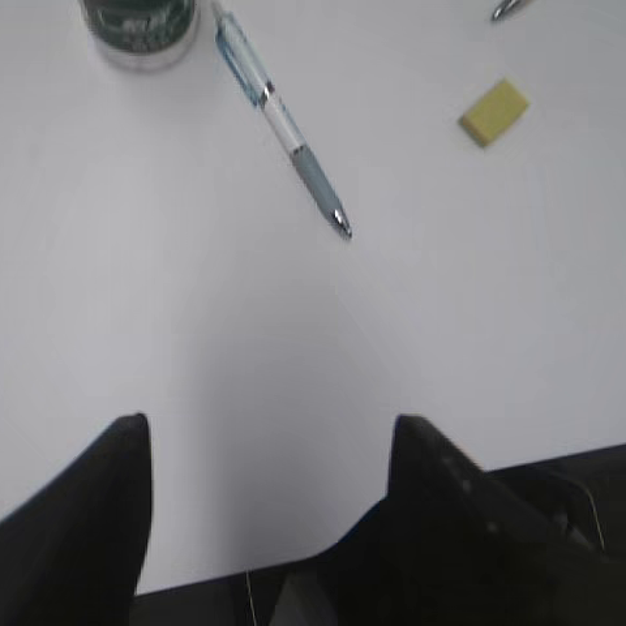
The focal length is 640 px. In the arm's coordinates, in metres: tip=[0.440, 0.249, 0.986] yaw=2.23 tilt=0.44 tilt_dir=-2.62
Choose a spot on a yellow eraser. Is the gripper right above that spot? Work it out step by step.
Yellow eraser: pixel (496, 111)
Going straight down, the gripper lands at: (233, 383)
Error right in the picture ≈ 0.143 m
Error up in the picture ≈ 0.150 m
Picture right, in the arm's axes = (cos(yaw), sin(yaw)) = (cos(2.23), sin(2.23)) = (-0.612, 0.790)
Picture up, in the arm's axes = (-sin(yaw), cos(yaw)) = (-0.790, -0.612)
Move = error right × picture right + error up × picture up = 0.143 × (-0.612, 0.790) + 0.150 × (-0.790, -0.612) = (-0.206, 0.021) m
New position = tip + move = (0.440, 0.249) + (-0.206, 0.021) = (0.234, 0.270) m
Length of the move = √((-0.206)² + 0.021²) = 0.207 m
Lined up (within 0.02 m)? 0.207 ≥ 0.02, so no
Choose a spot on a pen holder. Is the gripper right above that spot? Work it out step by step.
Pen holder: pixel (142, 35)
Going straight down, the gripper lands at: (233, 383)
Error right in the picture ≈ -0.046 m
Error up in the picture ≈ 0.169 m
Picture right, in the arm's axes = (cos(yaw), sin(yaw)) = (cos(2.23), sin(2.23)) = (-0.612, 0.790)
Picture up, in the arm's axes = (-sin(yaw), cos(yaw)) = (-0.790, -0.612)
Move = error right × picture right + error up × picture up = -0.046 × (-0.612, 0.790) + 0.169 × (-0.790, -0.612) = (-0.105, -0.140) m
New position = tip + move = (0.440, 0.249) + (-0.105, -0.140) = (0.335, 0.109) m
Length of the move = √((-0.105)² + (-0.140)²) = 0.175 m
Lined up (within 0.02 m)? 0.175 ≥ 0.02, so no
